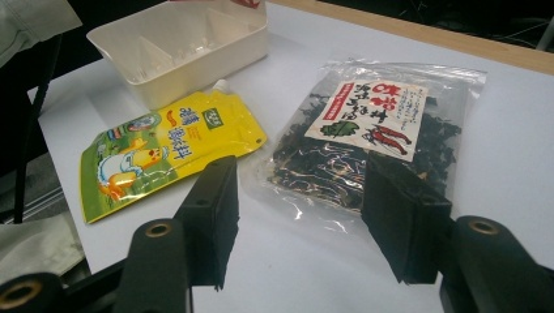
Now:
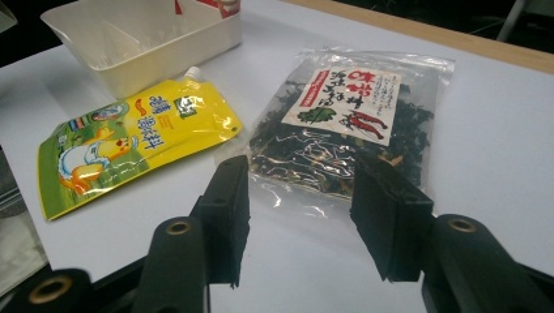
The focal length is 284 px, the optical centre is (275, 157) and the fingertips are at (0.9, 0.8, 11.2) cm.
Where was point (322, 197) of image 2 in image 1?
[343, 212]
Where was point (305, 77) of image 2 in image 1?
[329, 90]
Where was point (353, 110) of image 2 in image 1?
[376, 124]
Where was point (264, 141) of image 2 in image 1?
[287, 154]
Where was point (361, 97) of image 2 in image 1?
[385, 111]
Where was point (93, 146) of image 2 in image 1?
[128, 155]
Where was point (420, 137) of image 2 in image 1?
[445, 153]
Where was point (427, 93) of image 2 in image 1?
[455, 106]
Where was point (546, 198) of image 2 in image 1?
out of view
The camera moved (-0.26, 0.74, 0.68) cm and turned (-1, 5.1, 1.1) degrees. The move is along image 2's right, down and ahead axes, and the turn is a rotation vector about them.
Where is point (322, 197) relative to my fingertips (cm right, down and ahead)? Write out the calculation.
Same point in image 1: (343, 212)
Lens distortion: small
Without the rotation = (343, 212) rotated by (1, -5.1, -1.1) degrees = (318, 205)
Shift in y = 205 - 197 = 8 px, too small to triangulate
Depth by eye ≈ 23.2 cm
Right of the camera = (x - centre x) * depth / focal length = (322 - 275) * 23.2 / 284 = 3.8 cm
Down from the camera = (y - centre y) * depth / focal length = (197 - 157) * 23.2 / 284 = 3.3 cm
Offset = (right, down, depth) - fingertips = (3.8, 3.3, 23.2) - (0.9, 0.8, 11.2) = (2.9, 2.5, 12.0) cm
Between the fingers? no
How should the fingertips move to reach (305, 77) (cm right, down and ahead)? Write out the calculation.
Same point in image 1: (329, 90)
Lens distortion: small
Without the rotation = (329, 90) rotated by (1, -5.1, -1.1) degrees = (302, 85)
Shift in y = 85 - 77 = 8 px, too small to triangulate
Depth by eye ≈ 33.9 cm
Right of the camera = (x - centre x) * depth / focal length = (305 - 275) * 33.9 / 284 = 3.6 cm
Down from the camera = (y - centre y) * depth / focal length = (77 - 157) * 33.9 / 284 = -9.5 cm
Offset = (right, down, depth) - fingertips = (3.6, -9.5, 33.9) - (0.9, 0.8, 11.2) = (2.7, -10.3, 22.7) cm
Between the fingers? no
